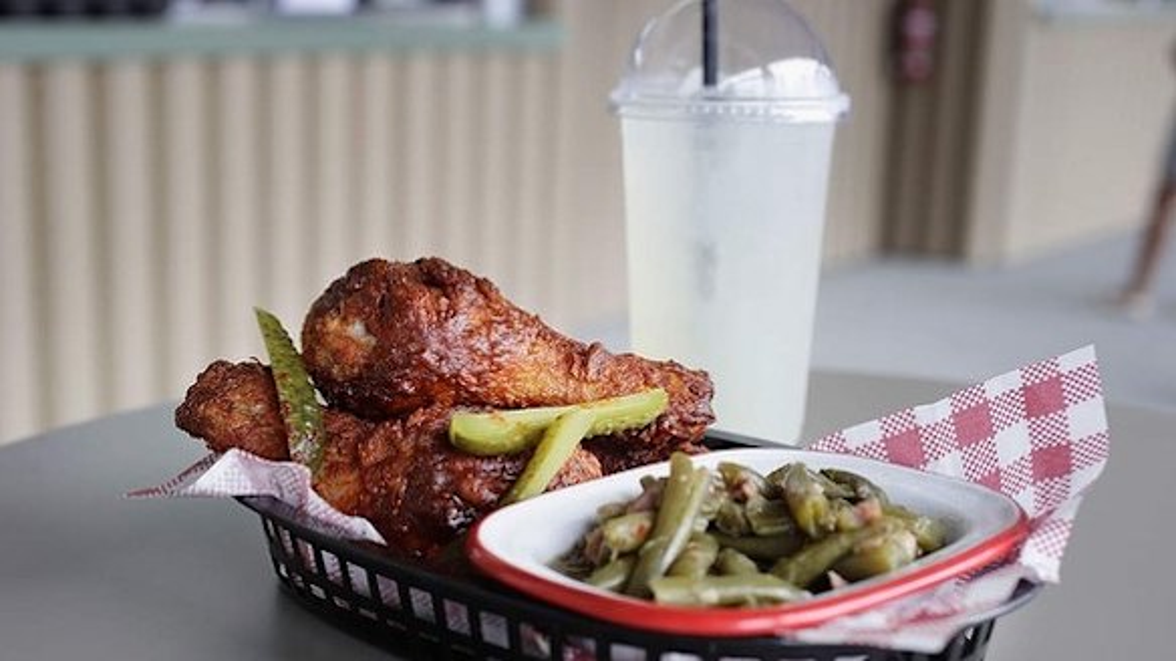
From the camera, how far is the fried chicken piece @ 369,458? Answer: About 833 millimeters
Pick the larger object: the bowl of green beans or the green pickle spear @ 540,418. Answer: The bowl of green beans
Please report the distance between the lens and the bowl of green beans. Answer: About 797 millimeters
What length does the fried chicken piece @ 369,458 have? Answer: About 137 millimeters
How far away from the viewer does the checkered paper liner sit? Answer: About 900 millimeters
